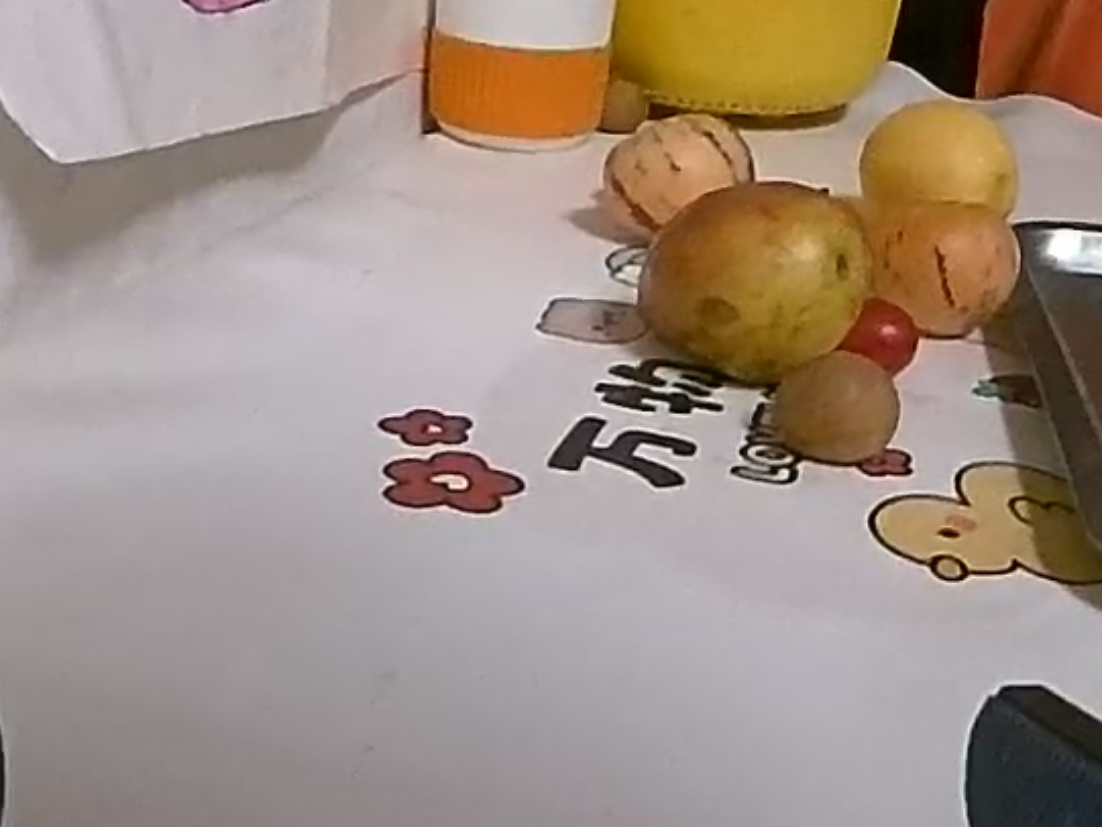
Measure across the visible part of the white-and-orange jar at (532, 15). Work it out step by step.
Physical size ≈ 7.8 cm
Endpoints: (429, 9), (614, 21)
Apparent size = √((614 − 429)² + (21 − 9)²) = 185 px
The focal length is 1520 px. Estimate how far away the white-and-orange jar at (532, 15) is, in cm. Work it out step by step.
Distance = focal length × physical size / apparent size = 1520 × 7.8 / 185 = 64.1 cm
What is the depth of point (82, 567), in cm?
27.8
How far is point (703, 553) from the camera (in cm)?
30.3
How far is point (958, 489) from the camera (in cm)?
34.1
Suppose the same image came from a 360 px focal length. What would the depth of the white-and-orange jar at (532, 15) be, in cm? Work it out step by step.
Distance = focal length × physical size / apparent size = 360 × 7.8 / 185 = 15.2 cm
